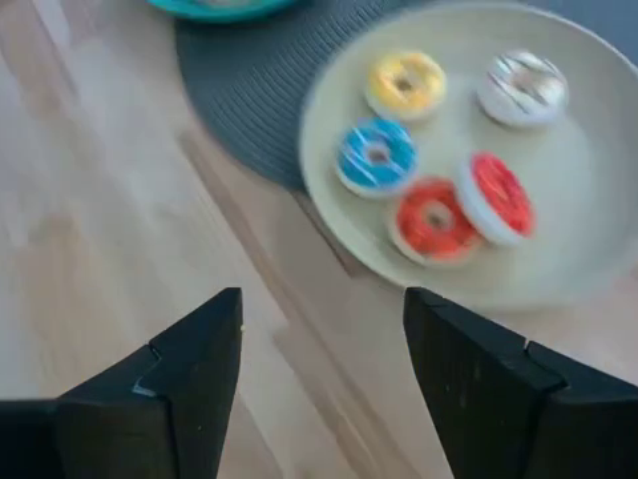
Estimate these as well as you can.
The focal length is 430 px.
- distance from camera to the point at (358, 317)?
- Around 24.6 centimeters.
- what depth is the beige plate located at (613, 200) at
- 24.8 centimeters, roughly.
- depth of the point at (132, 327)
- Its depth is about 25.4 centimeters.
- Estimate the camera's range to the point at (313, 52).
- The point at (313, 52) sits about 31.2 centimeters away.
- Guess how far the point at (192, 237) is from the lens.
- I'd say 27.1 centimeters.
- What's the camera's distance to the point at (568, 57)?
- It's roughly 26.9 centimeters from the lens.
